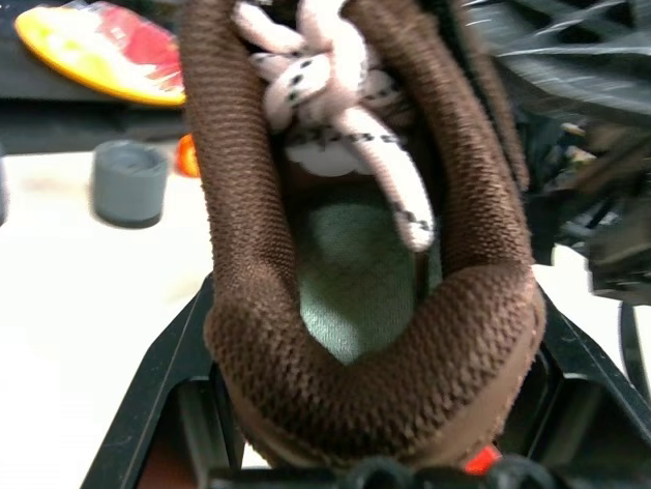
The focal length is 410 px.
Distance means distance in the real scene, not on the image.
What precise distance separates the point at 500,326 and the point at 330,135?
0.124 feet

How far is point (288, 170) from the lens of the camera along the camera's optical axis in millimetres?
72

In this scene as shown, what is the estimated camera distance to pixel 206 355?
6.7 cm

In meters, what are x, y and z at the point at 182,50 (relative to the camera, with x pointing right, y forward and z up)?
(-0.022, 0.061, 0.030)

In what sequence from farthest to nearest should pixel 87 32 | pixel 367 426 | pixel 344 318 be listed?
1. pixel 87 32
2. pixel 344 318
3. pixel 367 426

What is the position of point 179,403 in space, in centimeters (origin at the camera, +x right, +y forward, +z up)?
(-2.3, 6.3, -2.5)

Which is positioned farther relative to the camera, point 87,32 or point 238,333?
point 87,32

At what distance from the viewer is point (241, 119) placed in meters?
0.061

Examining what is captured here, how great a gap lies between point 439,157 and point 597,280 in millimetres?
74

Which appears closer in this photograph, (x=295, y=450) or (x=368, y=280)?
(x=295, y=450)

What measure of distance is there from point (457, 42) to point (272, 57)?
1.09 inches

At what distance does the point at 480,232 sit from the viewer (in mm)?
58

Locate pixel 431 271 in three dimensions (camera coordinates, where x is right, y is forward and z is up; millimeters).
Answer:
(18, 70, -5)

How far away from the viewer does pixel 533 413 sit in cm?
6.7

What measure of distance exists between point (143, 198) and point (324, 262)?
12.65 inches

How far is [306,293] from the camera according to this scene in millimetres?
78

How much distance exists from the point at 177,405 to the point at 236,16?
6.0 cm

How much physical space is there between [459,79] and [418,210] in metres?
0.020

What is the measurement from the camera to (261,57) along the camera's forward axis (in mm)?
62

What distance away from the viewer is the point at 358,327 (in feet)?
0.247

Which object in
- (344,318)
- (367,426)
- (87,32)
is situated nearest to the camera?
(367,426)

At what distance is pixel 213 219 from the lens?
6.1cm
